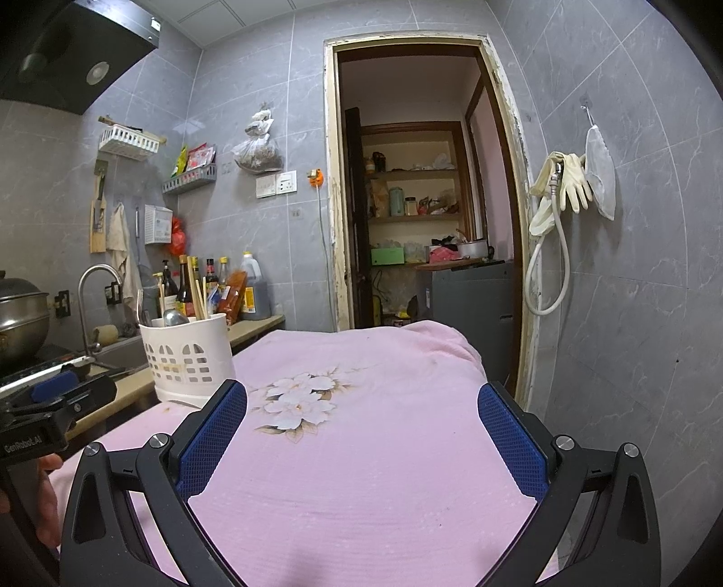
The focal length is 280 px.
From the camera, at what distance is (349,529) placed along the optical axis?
148 mm

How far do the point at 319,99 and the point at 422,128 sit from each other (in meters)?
1.398

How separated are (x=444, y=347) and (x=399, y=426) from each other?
245 mm

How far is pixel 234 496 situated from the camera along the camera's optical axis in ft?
0.573

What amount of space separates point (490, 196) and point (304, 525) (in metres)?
1.970

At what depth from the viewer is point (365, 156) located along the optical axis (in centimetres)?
213.5

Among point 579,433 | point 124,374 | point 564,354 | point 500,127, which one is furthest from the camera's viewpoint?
point 500,127

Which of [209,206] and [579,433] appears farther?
[209,206]

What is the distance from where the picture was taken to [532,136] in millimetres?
776

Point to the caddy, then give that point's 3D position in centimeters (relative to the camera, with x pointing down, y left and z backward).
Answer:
(188,357), at (7.6, 23.1, -32.0)

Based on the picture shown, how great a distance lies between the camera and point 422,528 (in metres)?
0.142

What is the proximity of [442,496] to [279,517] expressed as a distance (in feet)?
0.418

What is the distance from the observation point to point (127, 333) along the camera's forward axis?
0.737 meters

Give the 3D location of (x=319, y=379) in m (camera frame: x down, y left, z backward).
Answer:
(0.125, 0.063, -0.430)

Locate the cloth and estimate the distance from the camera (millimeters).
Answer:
(384, 452), 243 millimeters

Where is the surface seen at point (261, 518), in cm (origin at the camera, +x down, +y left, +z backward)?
(16.6, 7.5, -15.4)

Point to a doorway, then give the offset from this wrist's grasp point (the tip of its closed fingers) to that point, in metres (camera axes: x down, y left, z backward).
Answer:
(420, 226), offset (-0.651, -0.505, -2.054)

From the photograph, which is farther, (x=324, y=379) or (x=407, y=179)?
(x=407, y=179)

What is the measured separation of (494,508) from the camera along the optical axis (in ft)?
0.477

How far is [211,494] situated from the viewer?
0.171m
